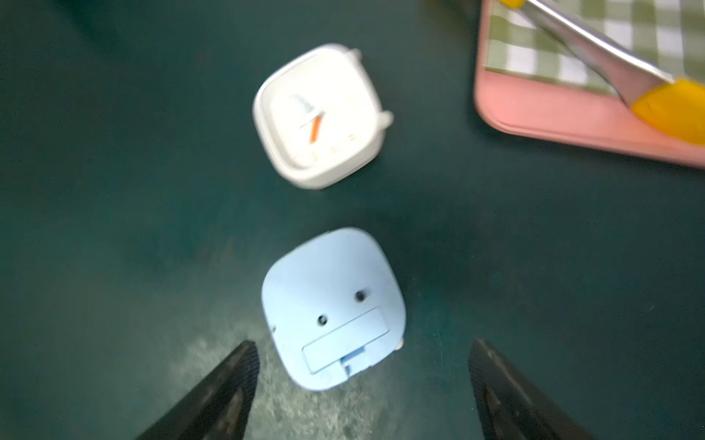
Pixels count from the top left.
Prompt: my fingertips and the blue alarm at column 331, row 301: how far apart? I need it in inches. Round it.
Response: about 3 inches

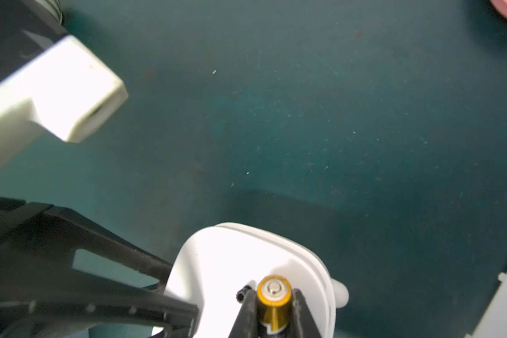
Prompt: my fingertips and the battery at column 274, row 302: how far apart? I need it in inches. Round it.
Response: about 1 inch

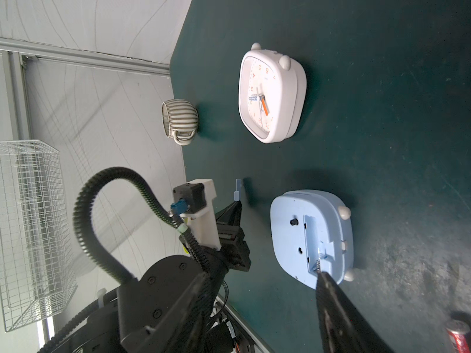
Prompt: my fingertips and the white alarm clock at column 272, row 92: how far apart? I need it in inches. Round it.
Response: about 7 inches

